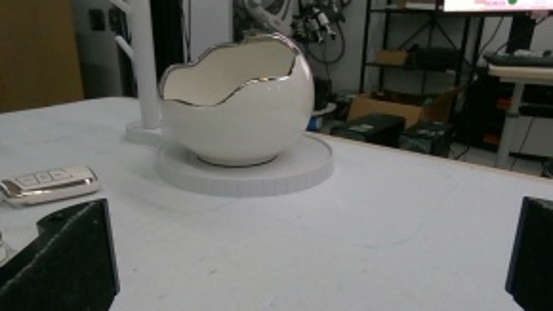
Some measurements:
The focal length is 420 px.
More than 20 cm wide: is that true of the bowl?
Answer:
No.
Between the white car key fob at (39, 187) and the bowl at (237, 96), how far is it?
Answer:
16.3 cm.
